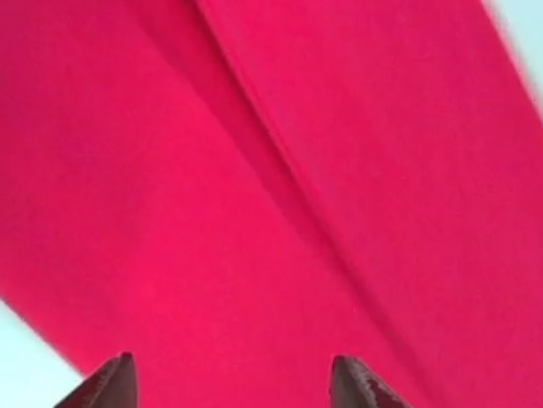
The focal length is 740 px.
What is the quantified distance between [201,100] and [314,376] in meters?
0.12

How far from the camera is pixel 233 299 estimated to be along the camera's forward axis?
0.28m

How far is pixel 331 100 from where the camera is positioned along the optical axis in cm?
29.4

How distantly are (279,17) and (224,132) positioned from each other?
48 mm

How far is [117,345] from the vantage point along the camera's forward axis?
25.2 cm

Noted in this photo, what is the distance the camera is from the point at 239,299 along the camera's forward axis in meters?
0.28

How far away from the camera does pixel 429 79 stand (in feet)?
1.05

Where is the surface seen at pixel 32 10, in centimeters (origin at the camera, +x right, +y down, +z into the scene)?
(-7.5, -6.0, 23.4)

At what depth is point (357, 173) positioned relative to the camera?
0.993 feet

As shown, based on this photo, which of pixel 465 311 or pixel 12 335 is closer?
pixel 12 335

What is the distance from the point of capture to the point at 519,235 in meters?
0.35

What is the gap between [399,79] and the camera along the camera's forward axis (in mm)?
311

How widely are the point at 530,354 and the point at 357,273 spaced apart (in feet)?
0.39

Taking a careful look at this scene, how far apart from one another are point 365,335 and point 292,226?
0.06 metres

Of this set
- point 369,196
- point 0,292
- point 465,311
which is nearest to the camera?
point 0,292

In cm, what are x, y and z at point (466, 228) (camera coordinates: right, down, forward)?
(8.7, 1.2, 33.4)

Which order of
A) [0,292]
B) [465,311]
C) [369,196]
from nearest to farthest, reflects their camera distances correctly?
[0,292]
[369,196]
[465,311]

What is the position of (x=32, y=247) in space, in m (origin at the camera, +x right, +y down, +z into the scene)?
(-0.077, 0.014, 0.235)

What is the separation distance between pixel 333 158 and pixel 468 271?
0.09 m

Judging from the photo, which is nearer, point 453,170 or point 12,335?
point 12,335

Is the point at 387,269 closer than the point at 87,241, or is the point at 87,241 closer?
the point at 87,241

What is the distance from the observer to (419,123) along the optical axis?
0.32 meters
